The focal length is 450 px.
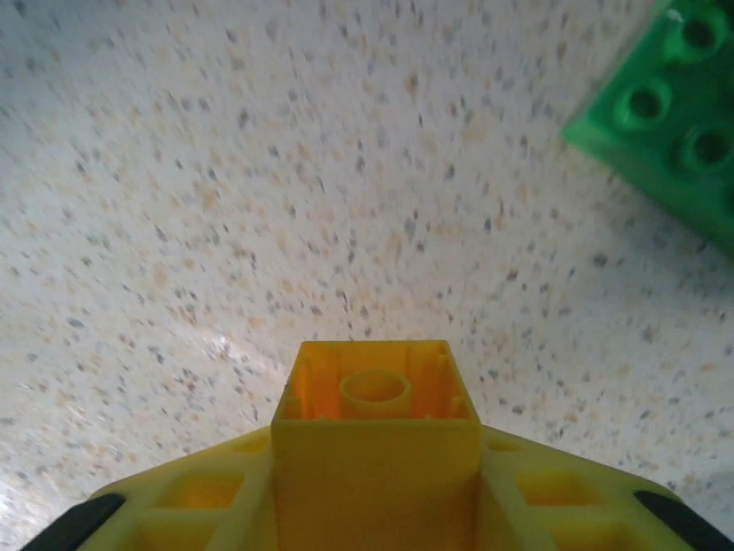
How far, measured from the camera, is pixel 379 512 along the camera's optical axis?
0.07m

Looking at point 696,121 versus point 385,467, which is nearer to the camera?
point 385,467

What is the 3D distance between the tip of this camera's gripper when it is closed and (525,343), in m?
0.06

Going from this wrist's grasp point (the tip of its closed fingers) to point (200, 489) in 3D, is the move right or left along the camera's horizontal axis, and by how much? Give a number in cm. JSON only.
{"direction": "left", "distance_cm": 2.8}

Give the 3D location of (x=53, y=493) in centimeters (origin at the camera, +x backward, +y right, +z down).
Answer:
(-14.8, -10.5, 7.1)

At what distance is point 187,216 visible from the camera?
130mm

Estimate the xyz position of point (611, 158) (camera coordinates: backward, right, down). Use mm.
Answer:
(-108, 59, -29)

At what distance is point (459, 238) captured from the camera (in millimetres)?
122

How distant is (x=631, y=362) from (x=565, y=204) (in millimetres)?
47

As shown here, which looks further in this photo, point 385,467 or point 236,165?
point 236,165

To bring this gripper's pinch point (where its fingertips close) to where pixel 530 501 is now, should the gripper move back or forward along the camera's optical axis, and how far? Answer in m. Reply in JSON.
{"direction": "back", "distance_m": 0.022}

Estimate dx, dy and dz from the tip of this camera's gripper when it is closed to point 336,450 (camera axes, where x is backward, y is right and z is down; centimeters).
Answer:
(2.3, -0.6, -0.8)

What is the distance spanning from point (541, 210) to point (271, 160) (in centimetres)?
7.5

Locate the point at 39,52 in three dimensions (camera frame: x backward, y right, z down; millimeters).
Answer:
(-129, -95, -66)

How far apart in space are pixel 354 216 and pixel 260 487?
0.253ft

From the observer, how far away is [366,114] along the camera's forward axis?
0.396 feet

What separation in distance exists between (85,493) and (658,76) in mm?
199

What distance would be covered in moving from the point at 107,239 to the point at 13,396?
64 millimetres

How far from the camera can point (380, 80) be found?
0.12 metres

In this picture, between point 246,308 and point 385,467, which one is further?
point 246,308

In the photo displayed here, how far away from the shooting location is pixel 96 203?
5.23 inches

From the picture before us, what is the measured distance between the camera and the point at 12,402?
14.5cm

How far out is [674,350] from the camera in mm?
119

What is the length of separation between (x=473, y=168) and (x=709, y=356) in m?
0.08

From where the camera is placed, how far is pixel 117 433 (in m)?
0.14

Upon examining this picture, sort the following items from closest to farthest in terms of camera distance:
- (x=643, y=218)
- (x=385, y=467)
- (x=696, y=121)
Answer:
(x=385, y=467) → (x=696, y=121) → (x=643, y=218)

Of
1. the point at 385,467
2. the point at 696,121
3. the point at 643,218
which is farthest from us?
the point at 643,218
